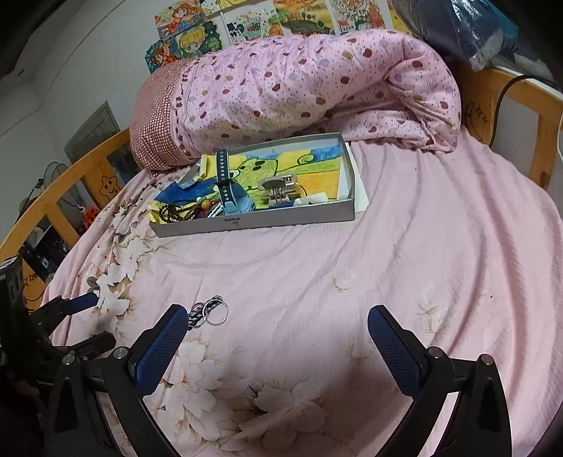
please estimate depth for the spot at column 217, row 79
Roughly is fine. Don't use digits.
Forty-one centimetres
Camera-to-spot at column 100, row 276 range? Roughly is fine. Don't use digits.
Thirty-two centimetres
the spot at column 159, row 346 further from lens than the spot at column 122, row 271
No
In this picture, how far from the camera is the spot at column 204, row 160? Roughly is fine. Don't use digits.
Forty-seven centimetres
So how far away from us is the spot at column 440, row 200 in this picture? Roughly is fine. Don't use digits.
Twenty-two centimetres
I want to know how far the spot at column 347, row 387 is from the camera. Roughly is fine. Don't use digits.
Thirteen centimetres
